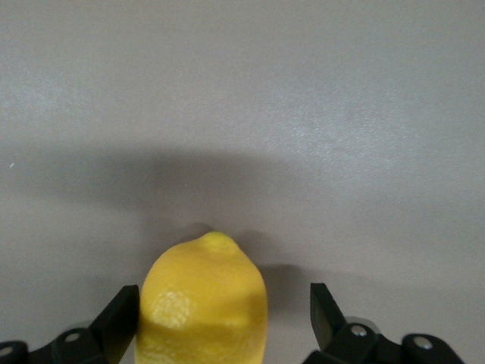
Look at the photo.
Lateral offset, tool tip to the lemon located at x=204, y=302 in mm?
6 mm to the left.
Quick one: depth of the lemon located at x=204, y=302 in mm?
Approx. 122 mm.
